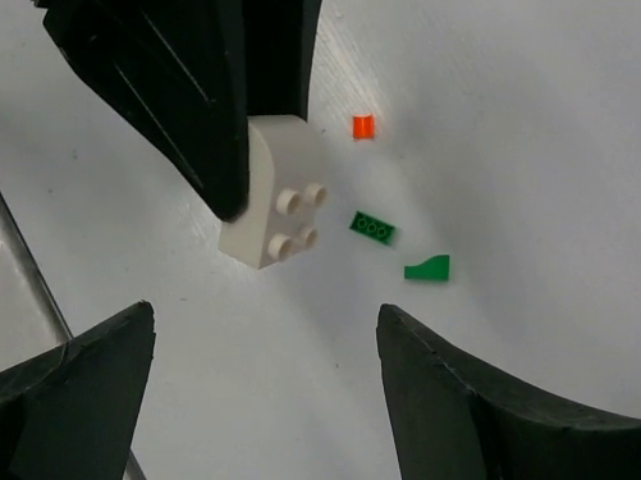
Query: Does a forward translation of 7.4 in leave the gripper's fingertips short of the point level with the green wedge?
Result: no
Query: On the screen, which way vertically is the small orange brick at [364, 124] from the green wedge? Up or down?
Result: up
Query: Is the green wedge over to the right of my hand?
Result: yes
